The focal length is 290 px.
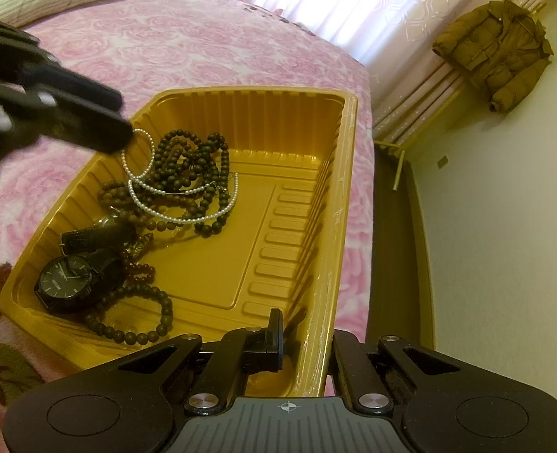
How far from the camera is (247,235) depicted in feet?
0.717

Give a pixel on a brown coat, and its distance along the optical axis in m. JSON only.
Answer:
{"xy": [498, 56], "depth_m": 1.049}

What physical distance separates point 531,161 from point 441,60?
0.846m

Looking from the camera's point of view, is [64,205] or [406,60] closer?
[64,205]

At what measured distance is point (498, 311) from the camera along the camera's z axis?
0.844 metres

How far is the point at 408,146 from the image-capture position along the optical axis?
182.2cm

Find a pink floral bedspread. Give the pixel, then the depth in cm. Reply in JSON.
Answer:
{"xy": [196, 44], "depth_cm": 54.2}

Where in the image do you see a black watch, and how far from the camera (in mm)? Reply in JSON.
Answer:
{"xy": [66, 279], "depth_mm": 153}

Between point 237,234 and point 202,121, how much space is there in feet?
0.467

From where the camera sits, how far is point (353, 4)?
4.247ft

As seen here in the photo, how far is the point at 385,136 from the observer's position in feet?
6.112

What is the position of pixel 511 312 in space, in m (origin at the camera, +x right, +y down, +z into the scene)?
(0.863, 0.304, 0.781)

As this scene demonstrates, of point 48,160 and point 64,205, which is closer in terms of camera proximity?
point 64,205

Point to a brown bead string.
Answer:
[112,197]

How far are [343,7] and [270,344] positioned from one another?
1.859m

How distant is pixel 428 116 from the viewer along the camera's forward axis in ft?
5.280

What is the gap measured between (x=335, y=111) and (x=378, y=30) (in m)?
1.650

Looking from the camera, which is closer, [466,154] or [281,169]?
[281,169]

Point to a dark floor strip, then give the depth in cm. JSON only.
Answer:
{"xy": [393, 250], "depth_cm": 143.7}

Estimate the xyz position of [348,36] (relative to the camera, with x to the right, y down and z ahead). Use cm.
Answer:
(41.0, -116.9, 145.7)

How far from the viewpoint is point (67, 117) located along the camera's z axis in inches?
3.26

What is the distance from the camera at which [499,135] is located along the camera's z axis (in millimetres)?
1209

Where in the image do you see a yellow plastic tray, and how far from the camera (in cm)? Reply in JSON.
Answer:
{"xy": [327, 220], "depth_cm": 14.3}
